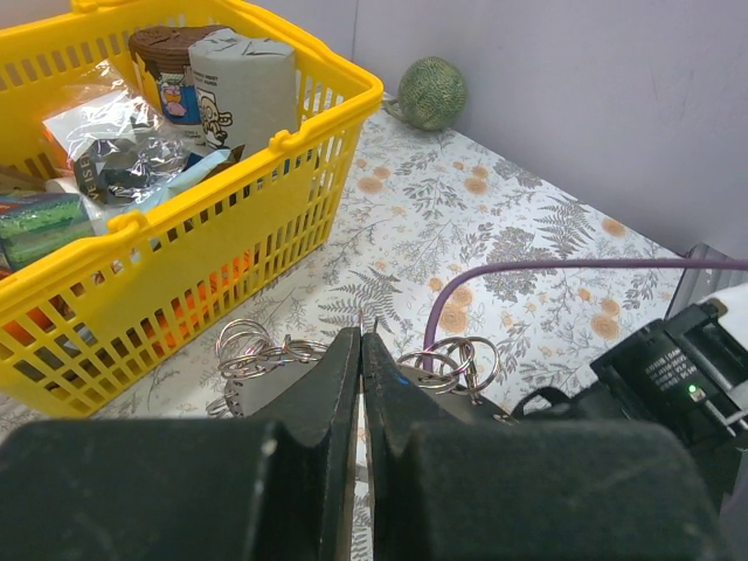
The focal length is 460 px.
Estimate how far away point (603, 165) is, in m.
0.770
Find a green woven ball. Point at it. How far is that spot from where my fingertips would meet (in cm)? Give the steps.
Where the fingertips would meet: pixel (360, 340), depth: about 14.9 cm
Green woven ball: pixel (433, 92), depth: about 76.2 cm
Ahead = object depth - fingertip depth = 76.2 - 14.9 = 61.3 cm
Right of the fingertips: about 11.5 cm
Down from the fingertips: about -33.8 cm
Total distance = sqrt(ahead^2 + right^2 + down^2) = sqrt(61.3^2 + 11.5^2 + (-33.8)^2) = 70.9 cm
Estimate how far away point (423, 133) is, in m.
0.846
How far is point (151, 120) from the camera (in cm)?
51.2
